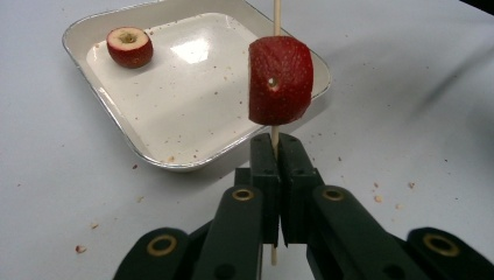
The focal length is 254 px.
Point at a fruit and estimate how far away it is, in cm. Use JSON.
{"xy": [280, 80], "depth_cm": 7.9}
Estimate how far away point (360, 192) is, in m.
0.153
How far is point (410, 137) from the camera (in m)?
0.187
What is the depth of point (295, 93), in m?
0.081
